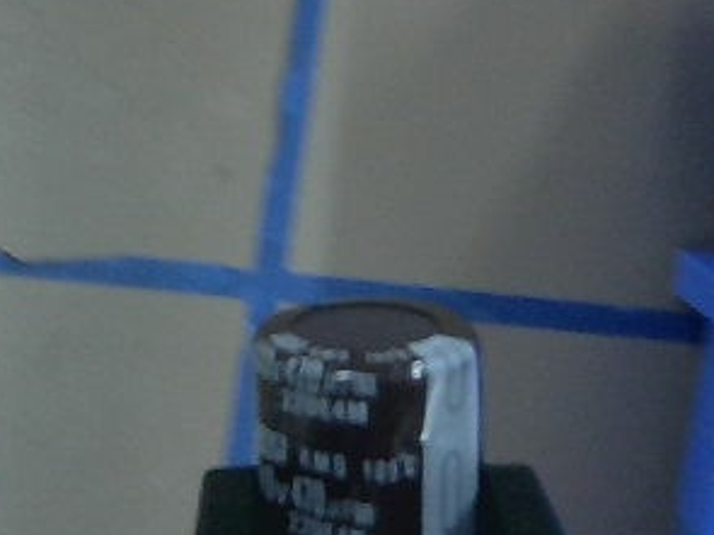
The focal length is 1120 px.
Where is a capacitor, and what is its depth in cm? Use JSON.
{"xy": [366, 386], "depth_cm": 13.5}
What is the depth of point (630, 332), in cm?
34.7
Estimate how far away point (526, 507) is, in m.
0.14
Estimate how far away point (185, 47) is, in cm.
32.5
